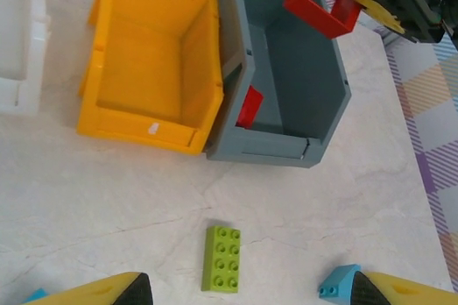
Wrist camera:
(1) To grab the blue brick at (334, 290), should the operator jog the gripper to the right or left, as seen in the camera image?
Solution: right
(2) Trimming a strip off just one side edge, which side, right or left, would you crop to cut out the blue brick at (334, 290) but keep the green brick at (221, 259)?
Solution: right
